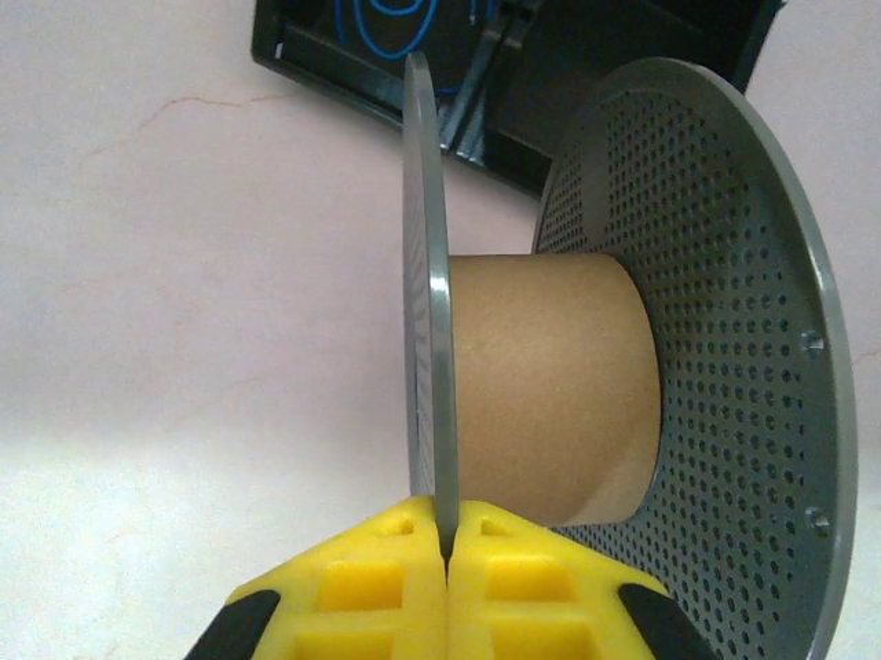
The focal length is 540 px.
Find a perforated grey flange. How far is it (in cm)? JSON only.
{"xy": [671, 179], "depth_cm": 13.0}
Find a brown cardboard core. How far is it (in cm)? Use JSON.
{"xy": [558, 388], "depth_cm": 13.9}
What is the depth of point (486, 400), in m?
0.137
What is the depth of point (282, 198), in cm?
31.2
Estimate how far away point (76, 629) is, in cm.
27.6
